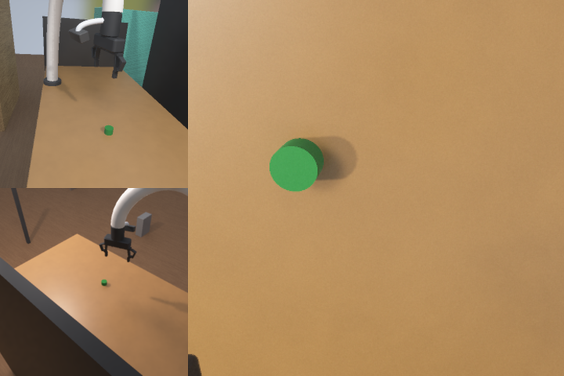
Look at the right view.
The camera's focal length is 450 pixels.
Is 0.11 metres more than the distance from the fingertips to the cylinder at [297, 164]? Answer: No
